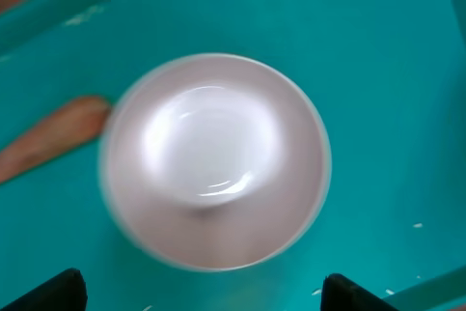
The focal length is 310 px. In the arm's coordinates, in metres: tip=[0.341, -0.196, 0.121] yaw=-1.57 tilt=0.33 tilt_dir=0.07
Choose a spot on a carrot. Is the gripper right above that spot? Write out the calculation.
Carrot: pixel (73, 125)
Going straight down, the gripper lands at: (206, 202)
Gap right in the picture ≈ -0.080 m
Gap up in the picture ≈ 0.051 m
Picture right, in the arm's axes = (cos(yaw), sin(yaw)) = (cos(-1.57), sin(-1.57)) = (0.001, -1.000)
Picture up, in the arm's axes = (-sin(yaw), cos(yaw)) = (1.000, 0.001)
Move = gap right × picture right + gap up × picture up = -0.080 × (0.001, -1.000) + 0.051 × (1.000, 0.001) = (0.051, 0.080) m
New position = tip + move = (0.341, -0.196) + (0.051, 0.080) = (0.392, -0.116) m
Distance to move = √(0.051² + 0.080²) = 0.095 m
Lined up (within 0.02 m)? 0.095 ≥ 0.02, so no
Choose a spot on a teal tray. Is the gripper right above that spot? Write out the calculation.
Teal tray: pixel (397, 64)
Going straight down, the gripper lands at: (206, 202)
Gap right in the picture ≈ 0.123 m
Gap up in the picture ≈ 0.092 m
Picture right, in the arm's axes = (cos(yaw), sin(yaw)) = (cos(-1.57), sin(-1.57)) = (0.001, -1.000)
Picture up, in the arm's axes = (-sin(yaw), cos(yaw)) = (1.000, 0.001)
Move = gap right × picture right + gap up × picture up = 0.123 × (0.001, -1.000) + 0.092 × (1.000, 0.001) = (0.092, -0.123) m
New position = tip + move = (0.341, -0.196) + (0.092, -0.123) = (0.433, -0.319) m
Distance to move = √(0.092² + (-0.123)²) = 0.154 m
Lined up (within 0.02 m)? 0.154 ≥ 0.02, so no
